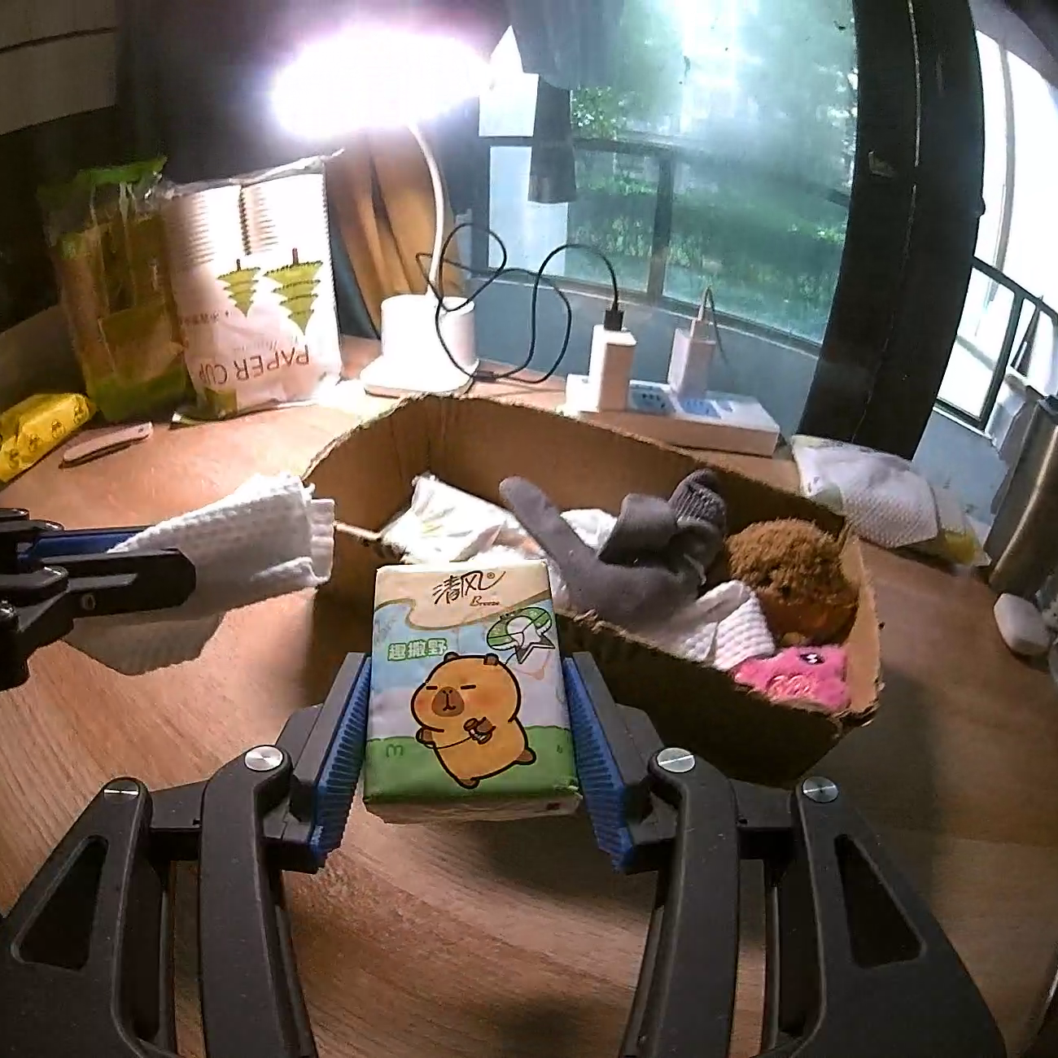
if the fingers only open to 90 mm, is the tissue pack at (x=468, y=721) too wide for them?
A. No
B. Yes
A
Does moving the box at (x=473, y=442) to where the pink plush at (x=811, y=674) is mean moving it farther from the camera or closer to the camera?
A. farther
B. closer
B
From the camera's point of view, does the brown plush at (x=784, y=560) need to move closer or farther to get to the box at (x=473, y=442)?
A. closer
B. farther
B
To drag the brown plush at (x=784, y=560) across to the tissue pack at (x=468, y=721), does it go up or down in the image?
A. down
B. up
A
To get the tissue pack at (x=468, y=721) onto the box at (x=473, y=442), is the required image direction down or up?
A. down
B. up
B
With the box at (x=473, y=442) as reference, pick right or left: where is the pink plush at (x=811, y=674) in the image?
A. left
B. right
B
